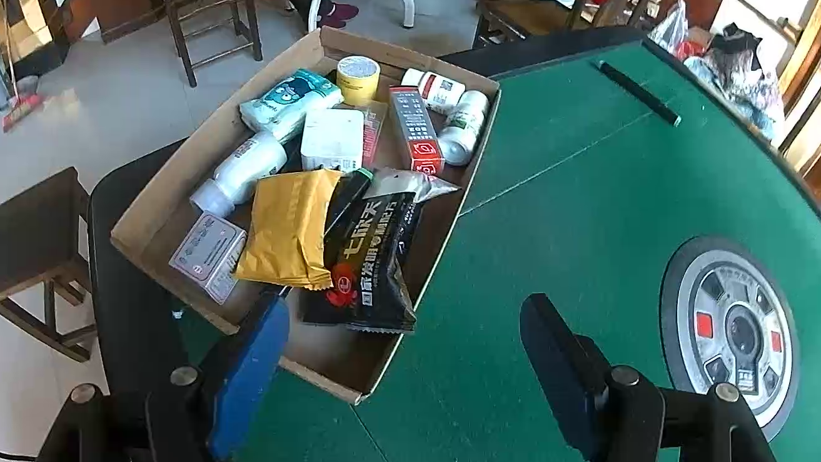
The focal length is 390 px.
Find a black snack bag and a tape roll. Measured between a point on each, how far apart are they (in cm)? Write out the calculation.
Black snack bag: pixel (374, 266), depth ≈ 21.6 cm
Tape roll: pixel (359, 78), depth ≈ 33.4 cm
Gap in the image plane ≈ 14.7 cm
Depth gap = 33.4 - 21.6 = 11.8 cm
Distance = √(gap in the image plane² + depth gap²) = √(14.7² + 11.8²) = 18.9 cm
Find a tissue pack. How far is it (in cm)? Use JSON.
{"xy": [290, 100], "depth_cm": 30.1}
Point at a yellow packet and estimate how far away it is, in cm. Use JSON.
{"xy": [290, 235], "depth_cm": 21.6}
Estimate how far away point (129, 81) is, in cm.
163.0
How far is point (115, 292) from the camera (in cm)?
22.7
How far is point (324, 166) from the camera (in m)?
0.275
